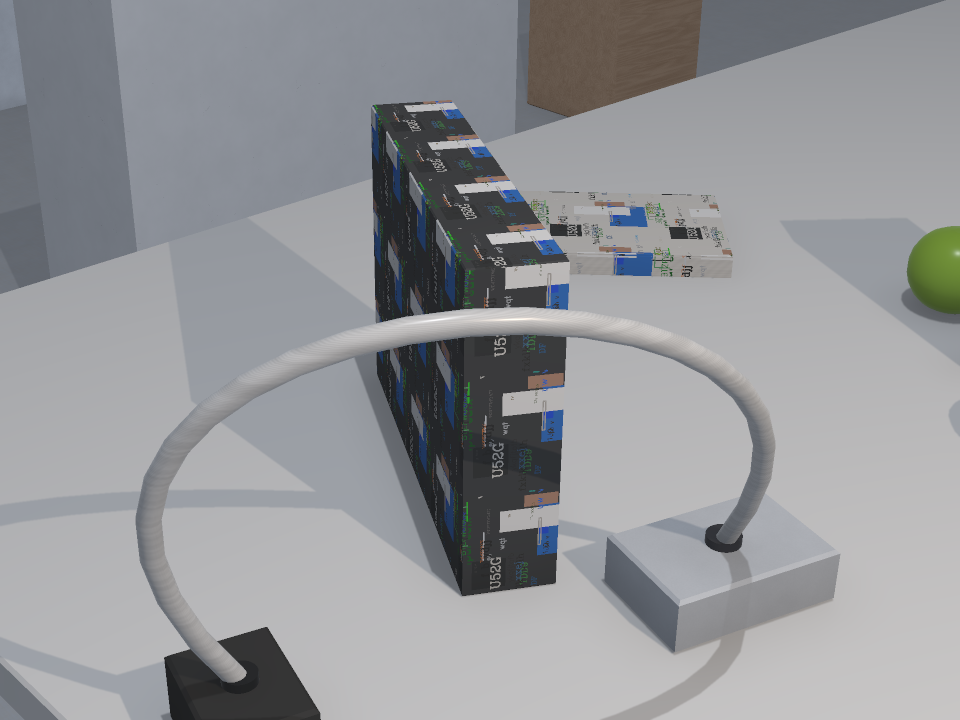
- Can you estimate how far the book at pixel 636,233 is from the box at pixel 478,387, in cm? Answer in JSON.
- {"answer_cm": 50.2}
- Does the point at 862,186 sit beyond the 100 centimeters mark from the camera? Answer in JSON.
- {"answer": true}
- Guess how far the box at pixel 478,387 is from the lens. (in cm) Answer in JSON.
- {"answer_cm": 74.1}
